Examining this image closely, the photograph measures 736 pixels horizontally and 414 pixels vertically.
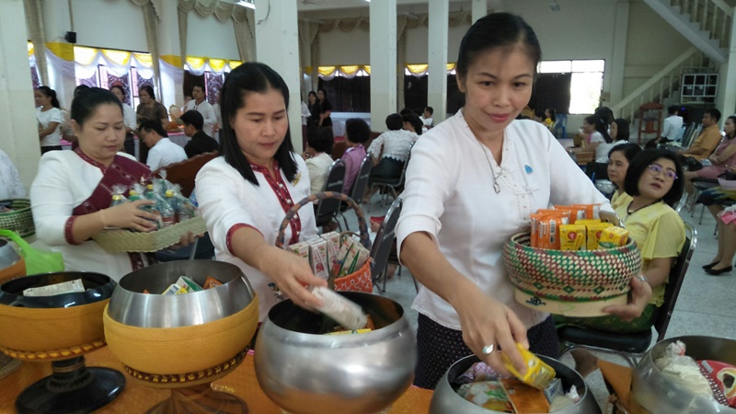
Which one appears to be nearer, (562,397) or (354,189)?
(562,397)

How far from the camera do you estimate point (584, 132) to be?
6.07 metres

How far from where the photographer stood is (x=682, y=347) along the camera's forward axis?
70 cm

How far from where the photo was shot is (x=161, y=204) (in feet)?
5.09

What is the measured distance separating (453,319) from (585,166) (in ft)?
13.9

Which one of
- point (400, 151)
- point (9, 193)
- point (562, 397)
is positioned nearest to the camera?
point (562, 397)

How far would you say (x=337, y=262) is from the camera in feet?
3.39

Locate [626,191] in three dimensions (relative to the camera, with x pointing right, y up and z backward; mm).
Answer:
(1164, 68, -2406)

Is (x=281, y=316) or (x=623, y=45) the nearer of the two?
(x=281, y=316)

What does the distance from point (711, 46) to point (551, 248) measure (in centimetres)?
1286

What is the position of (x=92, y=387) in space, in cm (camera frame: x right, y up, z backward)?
(-51, -34, -99)

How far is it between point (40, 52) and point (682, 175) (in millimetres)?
9801

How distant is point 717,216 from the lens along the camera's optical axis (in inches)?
178

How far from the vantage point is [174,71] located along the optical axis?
11.7m

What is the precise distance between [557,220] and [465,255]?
0.64ft

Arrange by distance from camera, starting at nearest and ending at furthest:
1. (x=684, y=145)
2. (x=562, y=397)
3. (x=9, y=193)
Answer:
1. (x=562, y=397)
2. (x=9, y=193)
3. (x=684, y=145)

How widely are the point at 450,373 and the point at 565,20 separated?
51.3ft

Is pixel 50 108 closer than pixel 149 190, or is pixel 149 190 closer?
pixel 149 190

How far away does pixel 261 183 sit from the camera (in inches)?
49.3

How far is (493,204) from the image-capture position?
1.08 metres

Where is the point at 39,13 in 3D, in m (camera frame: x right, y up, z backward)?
(-5.40, 3.18, -8.77)

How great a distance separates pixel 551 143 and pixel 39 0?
1008 cm

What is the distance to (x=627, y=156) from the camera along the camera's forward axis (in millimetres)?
2930
